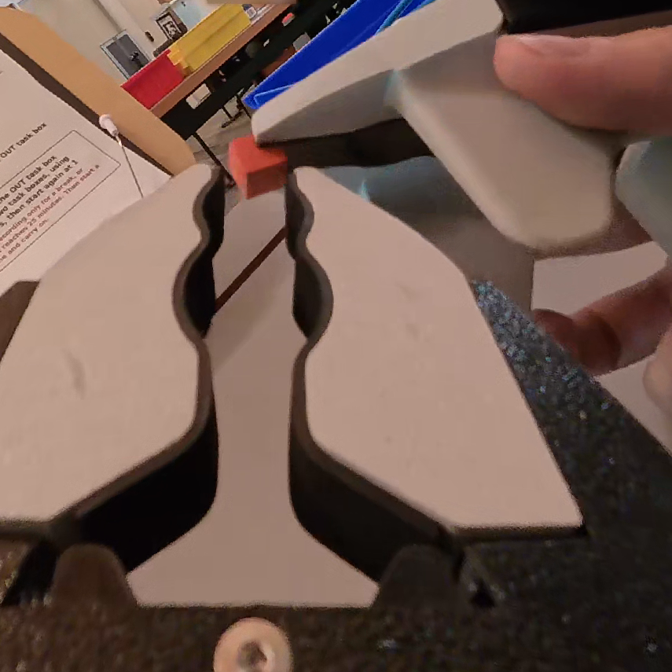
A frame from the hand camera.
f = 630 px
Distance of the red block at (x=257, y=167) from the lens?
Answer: Approximately 5.3 in.
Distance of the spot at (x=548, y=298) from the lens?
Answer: Approximately 11.3 in.
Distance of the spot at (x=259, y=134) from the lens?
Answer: Approximately 5.2 in.
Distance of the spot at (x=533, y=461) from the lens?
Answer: Approximately 2.9 in.
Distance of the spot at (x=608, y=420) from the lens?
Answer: Approximately 3.2 in.
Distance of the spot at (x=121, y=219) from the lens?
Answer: Approximately 4.0 in.
